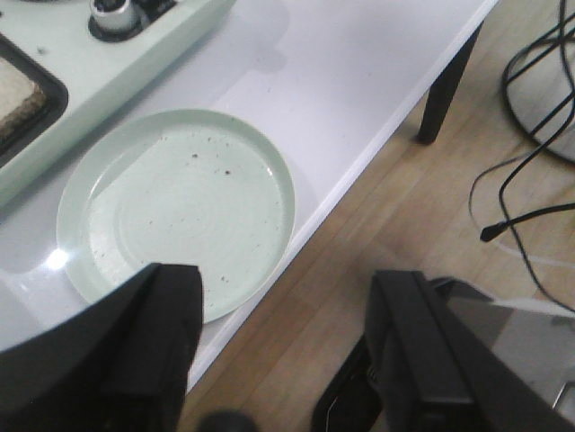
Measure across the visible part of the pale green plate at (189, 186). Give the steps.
Physical size: about 18.2 cm
Edges: (63, 190), (291, 231)
Size in pixels = sqrt((291 - 63)^2 + (231 - 190)^2) = 232 px
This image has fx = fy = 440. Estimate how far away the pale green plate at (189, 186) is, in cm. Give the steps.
Depth = focal length * physical size / size in pixels = 440 * 18.2 / 232 = 34.5 cm
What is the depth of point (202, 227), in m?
0.35
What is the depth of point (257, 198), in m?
0.36
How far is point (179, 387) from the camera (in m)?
0.09
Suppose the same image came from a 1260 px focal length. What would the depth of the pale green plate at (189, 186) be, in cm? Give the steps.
Depth = focal length * physical size / size in pixels = 1260 * 18.2 / 232 = 98.8 cm
